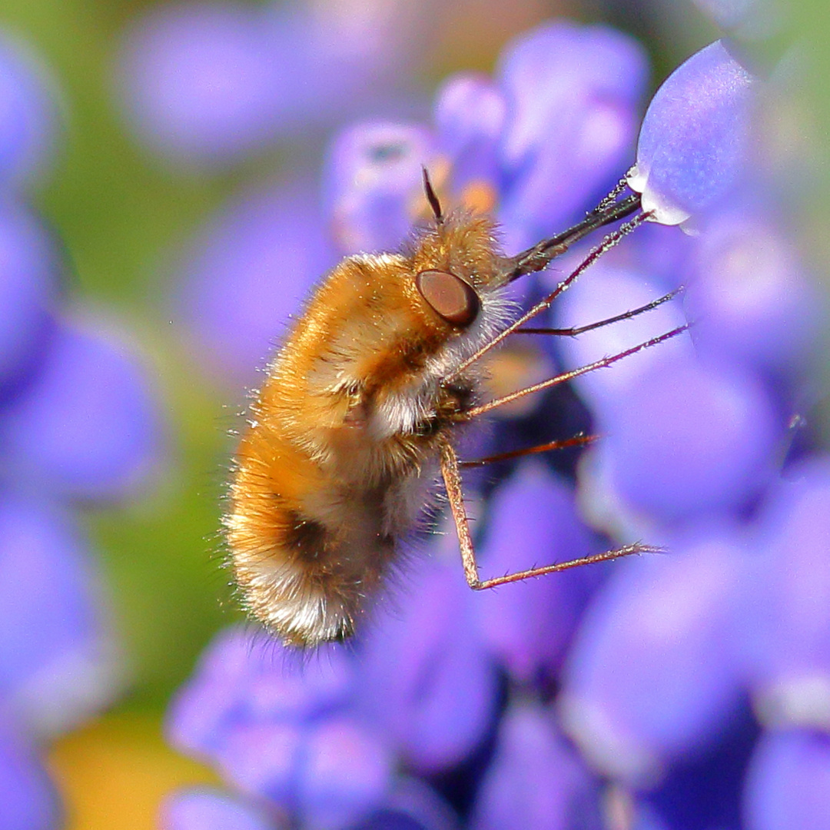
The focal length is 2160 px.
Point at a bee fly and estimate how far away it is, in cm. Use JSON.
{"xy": [386, 416], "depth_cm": 5.9}
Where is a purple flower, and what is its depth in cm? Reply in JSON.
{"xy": [655, 662], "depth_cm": 5.4}
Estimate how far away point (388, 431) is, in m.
0.06
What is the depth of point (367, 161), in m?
0.06
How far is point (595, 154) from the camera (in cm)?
5.9
